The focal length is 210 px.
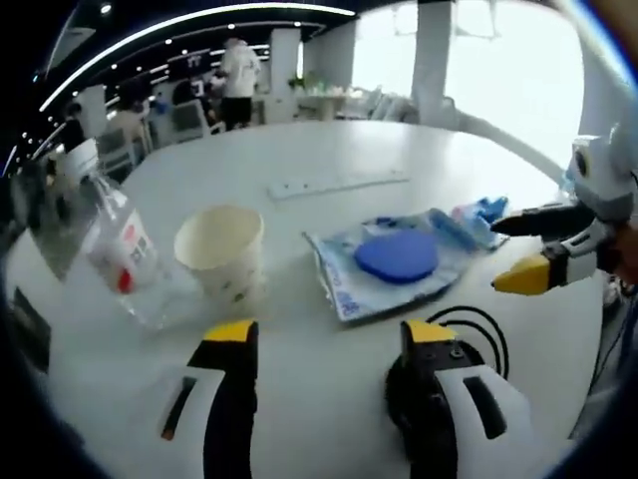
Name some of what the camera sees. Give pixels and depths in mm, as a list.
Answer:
- table (329,150): 512 mm

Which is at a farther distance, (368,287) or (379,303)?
(368,287)

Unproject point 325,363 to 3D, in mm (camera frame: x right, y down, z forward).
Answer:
(-1, 102, 145)

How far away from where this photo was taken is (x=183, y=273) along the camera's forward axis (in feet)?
0.651

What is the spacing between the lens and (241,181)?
368 mm

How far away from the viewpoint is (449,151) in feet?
2.183

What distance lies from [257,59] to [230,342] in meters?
2.680

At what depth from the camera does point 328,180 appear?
1.239 feet

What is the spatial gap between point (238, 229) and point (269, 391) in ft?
0.432

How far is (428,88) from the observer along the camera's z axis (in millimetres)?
2063

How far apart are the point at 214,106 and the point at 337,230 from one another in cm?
239.4

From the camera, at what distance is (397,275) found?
20.2cm

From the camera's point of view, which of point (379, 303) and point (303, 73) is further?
point (303, 73)

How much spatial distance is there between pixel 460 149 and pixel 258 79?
17.436ft

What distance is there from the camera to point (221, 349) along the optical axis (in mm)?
78

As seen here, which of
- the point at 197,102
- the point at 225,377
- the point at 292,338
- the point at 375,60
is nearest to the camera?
the point at 225,377

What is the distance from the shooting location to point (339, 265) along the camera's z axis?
8.62 inches

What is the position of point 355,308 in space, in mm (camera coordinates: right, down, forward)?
(24, 64, 174)
